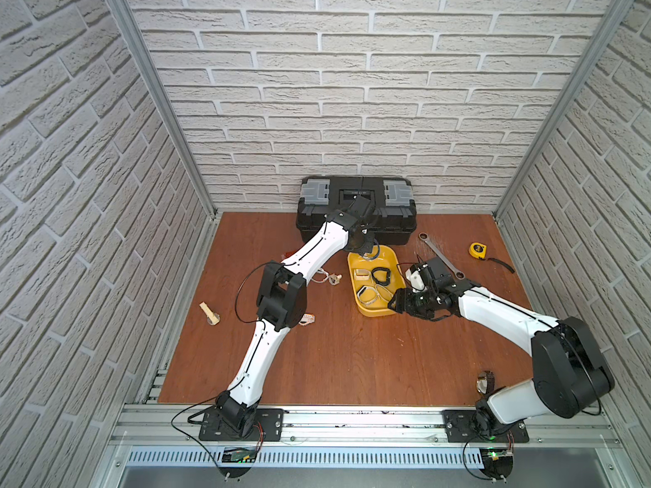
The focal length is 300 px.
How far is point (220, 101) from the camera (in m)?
0.920
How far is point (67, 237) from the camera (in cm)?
59.9
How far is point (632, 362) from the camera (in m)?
0.701
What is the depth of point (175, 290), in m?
1.019
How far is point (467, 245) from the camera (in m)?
1.119
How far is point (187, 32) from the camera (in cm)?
78.3
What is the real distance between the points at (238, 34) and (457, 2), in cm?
55.3
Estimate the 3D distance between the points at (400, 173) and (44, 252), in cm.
100.3
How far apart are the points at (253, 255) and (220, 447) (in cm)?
58.2
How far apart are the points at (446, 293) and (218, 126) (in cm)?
86.5
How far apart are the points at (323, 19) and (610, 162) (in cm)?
80.1
